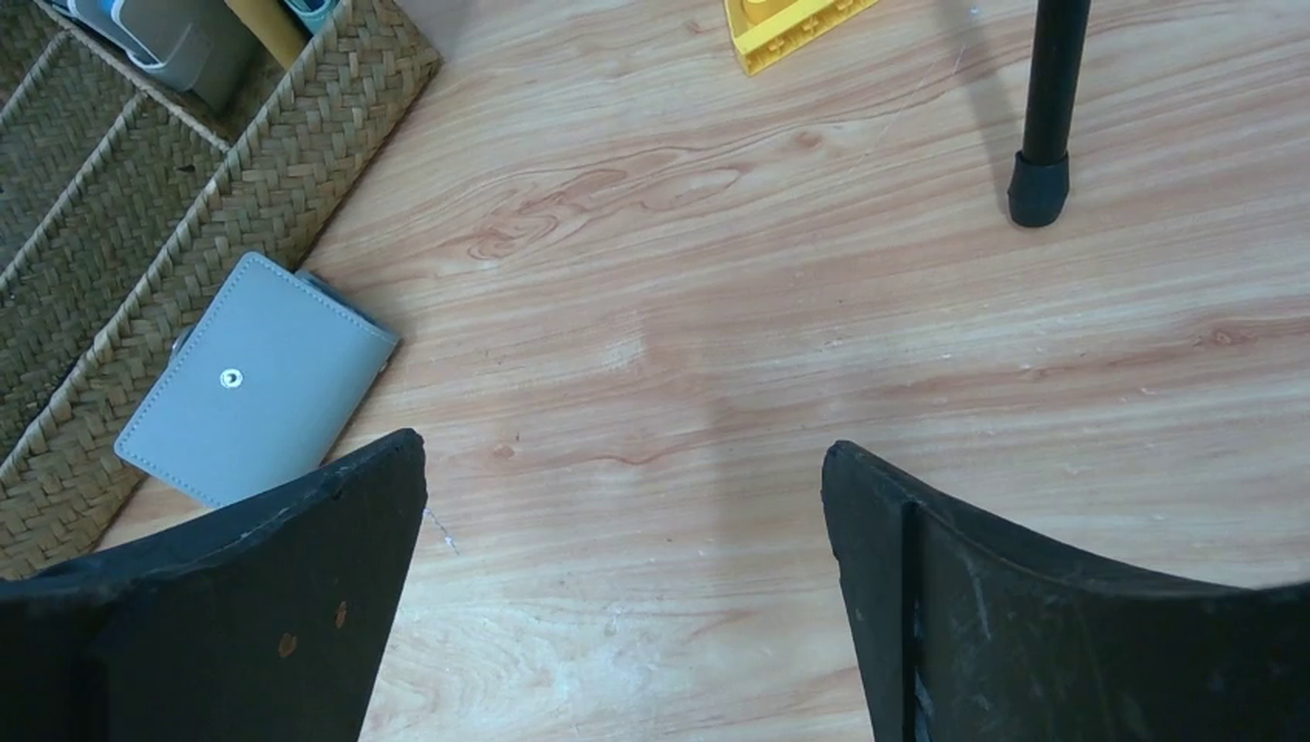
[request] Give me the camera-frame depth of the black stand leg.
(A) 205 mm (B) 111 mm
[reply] A
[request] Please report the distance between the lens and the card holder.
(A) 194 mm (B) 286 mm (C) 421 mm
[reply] B
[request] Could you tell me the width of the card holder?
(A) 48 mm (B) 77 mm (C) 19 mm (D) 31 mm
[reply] B
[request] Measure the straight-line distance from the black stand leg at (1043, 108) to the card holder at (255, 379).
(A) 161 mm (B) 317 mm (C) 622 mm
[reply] B
